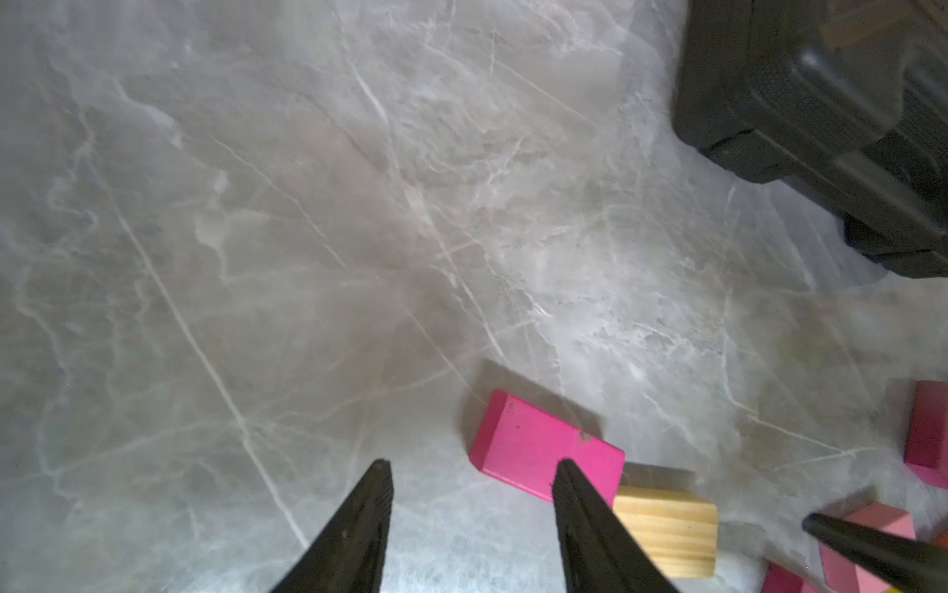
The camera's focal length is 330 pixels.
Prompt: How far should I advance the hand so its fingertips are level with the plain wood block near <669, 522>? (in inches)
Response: 0.9 in.

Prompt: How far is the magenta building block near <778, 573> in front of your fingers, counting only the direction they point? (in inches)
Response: 1.2 in.

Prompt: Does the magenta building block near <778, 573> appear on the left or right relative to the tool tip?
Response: Right.

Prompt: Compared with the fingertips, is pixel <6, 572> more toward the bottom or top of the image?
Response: Bottom.

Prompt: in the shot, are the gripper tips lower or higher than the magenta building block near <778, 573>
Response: Higher.

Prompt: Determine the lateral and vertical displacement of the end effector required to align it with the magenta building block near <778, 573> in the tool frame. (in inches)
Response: Right: 6.3 in, down: 4.4 in.

